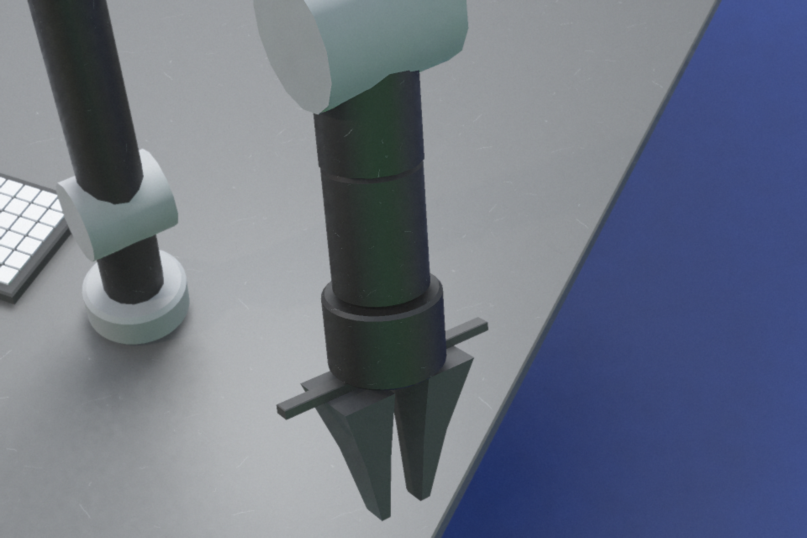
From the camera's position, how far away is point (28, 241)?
107.9cm

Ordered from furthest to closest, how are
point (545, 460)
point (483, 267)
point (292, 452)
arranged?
point (545, 460), point (483, 267), point (292, 452)

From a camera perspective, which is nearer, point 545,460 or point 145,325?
point 145,325

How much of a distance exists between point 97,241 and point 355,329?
0.40 meters

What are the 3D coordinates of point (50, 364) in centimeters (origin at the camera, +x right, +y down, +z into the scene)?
(-30.2, 8.1, 100.8)

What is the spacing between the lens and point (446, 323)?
105.2cm

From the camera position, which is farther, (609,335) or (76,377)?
(609,335)

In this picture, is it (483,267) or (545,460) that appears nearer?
(483,267)

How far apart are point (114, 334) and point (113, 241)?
113 millimetres

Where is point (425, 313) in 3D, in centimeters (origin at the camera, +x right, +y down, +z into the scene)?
(1.1, 2.2, 58.8)

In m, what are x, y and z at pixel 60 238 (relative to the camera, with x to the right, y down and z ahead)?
(-0.317, -0.028, 1.090)

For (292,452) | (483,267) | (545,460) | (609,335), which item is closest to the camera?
(292,452)

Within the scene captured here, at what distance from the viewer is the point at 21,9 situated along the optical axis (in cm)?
133.7

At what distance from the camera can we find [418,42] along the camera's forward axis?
20.80 inches

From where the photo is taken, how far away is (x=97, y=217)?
0.92m

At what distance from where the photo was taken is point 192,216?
1130 millimetres

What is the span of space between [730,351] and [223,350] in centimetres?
130.7

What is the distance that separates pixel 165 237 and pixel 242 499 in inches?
11.65

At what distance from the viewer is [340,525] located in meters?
0.91

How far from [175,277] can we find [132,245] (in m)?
0.08

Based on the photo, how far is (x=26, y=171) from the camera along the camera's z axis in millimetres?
1164

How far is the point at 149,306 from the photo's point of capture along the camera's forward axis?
1009 millimetres
